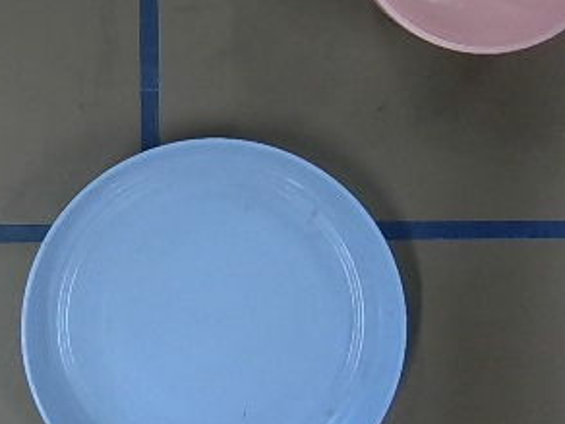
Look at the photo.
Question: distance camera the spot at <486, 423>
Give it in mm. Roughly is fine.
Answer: 525 millimeters

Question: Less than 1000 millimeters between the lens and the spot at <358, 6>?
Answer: yes

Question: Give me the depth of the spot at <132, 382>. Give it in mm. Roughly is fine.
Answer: 488 millimeters

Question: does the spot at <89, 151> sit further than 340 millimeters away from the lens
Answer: yes

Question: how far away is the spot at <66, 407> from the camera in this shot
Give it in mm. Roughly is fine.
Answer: 473 millimeters

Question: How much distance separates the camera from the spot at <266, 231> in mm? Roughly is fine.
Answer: 492 millimeters

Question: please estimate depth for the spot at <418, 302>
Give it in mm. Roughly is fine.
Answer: 514 millimeters

